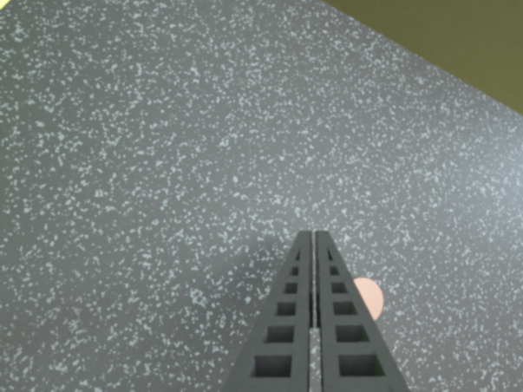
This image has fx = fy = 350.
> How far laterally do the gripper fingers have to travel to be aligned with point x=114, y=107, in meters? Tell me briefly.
From here, 0.100 metres left.
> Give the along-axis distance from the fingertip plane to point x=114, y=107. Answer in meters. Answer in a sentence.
I'd say 0.048 metres.
